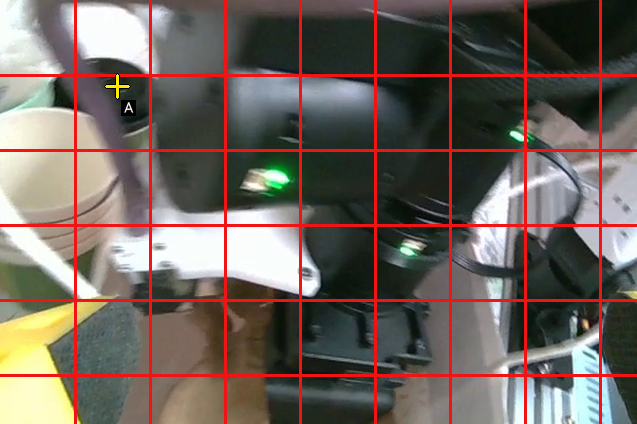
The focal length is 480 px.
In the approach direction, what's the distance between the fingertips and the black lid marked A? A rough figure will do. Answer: 32 cm.
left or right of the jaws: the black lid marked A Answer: Left.
